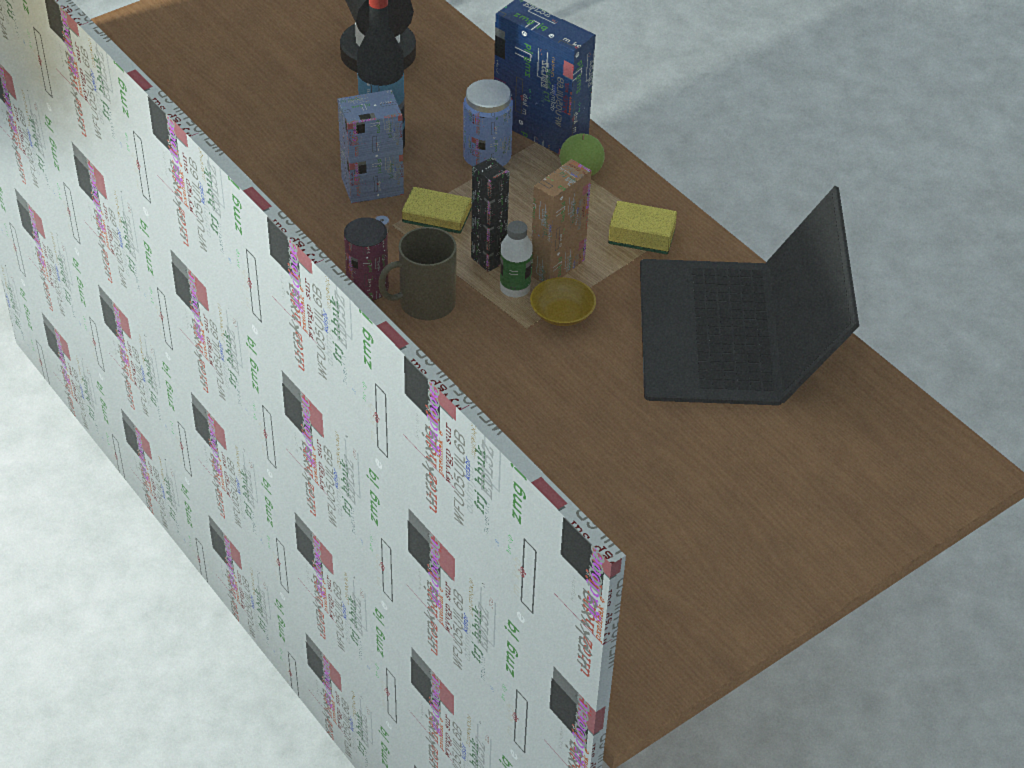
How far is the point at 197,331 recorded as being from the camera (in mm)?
2792

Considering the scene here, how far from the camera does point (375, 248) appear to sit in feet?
9.234

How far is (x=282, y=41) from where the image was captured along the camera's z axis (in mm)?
3354

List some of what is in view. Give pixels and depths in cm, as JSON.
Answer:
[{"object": "jar", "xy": [487, 122], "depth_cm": 303.8}, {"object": "box", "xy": [544, 72], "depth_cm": 305.8}]

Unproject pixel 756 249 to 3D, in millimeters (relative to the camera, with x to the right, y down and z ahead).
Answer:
(531, -292, 4031)

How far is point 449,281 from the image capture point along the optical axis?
9.285ft

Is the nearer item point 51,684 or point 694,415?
point 694,415

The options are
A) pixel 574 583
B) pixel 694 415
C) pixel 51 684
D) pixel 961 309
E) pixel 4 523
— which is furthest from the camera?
pixel 961 309

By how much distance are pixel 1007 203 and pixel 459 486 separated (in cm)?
231.6

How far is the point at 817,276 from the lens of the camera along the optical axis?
2.786 meters

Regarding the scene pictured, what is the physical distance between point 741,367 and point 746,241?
1294 millimetres

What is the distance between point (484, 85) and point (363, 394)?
87.4 centimetres

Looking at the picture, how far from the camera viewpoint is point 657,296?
2901 mm

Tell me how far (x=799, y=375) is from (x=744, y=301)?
0.215m

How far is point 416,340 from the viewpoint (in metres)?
2.837

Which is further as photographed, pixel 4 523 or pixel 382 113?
pixel 4 523

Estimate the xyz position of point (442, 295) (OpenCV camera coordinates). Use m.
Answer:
(-0.106, -0.135, 2.839)

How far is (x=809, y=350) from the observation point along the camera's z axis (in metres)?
2.726
